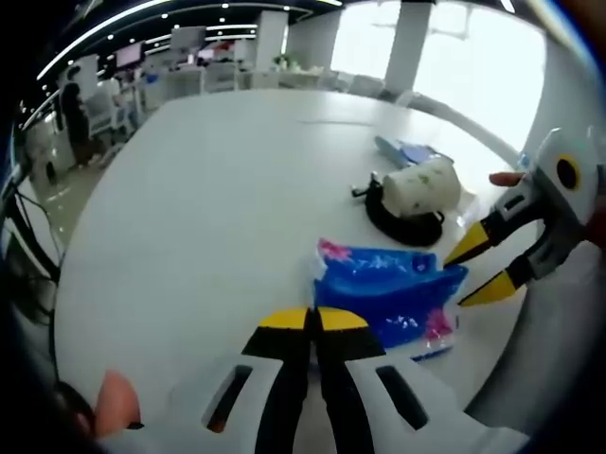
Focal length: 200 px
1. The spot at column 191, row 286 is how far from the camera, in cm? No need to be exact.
Along the camera's viewing axis, the spot at column 191, row 286 is 14 centimetres out.
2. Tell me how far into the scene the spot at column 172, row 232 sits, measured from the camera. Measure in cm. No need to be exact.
The spot at column 172, row 232 lies at roughly 17 centimetres from the camera.
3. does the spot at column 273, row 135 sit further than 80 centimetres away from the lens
No.
